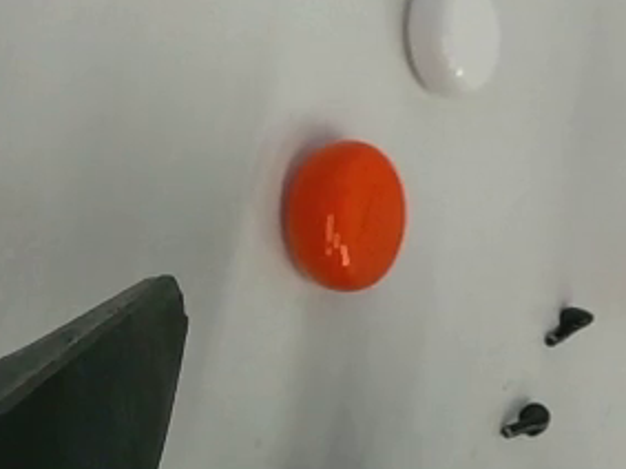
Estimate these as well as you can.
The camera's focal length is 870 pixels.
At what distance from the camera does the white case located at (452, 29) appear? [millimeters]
Looks like 314 mm.
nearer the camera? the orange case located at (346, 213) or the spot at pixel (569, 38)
The orange case located at (346, 213) is closer.
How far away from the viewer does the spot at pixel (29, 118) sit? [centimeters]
I'd say 20.7 cm.
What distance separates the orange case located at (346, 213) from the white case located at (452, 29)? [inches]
It's about 3.6 in.
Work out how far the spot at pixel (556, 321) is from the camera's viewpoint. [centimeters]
Looks like 43.9 cm.
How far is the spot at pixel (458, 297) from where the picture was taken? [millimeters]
It's 361 mm away.
